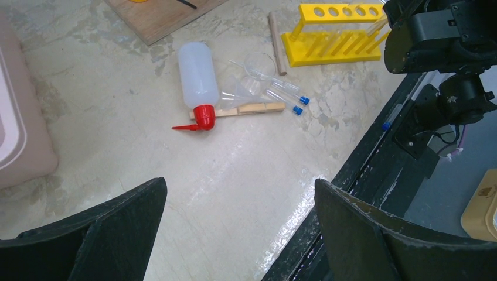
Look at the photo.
Operator: Were the pink bin near 24,143 exchanged with an item placed at the very middle of the picture, in which direction, left or right, would the item be carried?
Robot: left
Operator: From the camera's view, which way, right or left, would the gripper need to slide to meet the bottle near 201,91?
Robot: left
